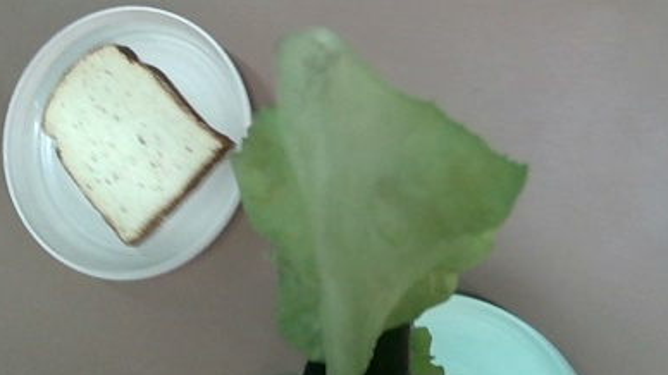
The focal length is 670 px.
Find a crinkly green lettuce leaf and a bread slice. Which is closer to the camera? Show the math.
Crinkly green lettuce leaf: pixel (376, 195), depth ≈ 13.9 cm
Bread slice: pixel (138, 150), depth ≈ 48.8 cm
Compare the depths: 13.9 < 48.8
Closer to the camera: crinkly green lettuce leaf
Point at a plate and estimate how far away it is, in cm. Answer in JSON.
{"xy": [57, 212], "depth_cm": 49.7}
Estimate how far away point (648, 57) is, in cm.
45.2
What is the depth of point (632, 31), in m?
0.455
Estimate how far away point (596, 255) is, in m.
0.444
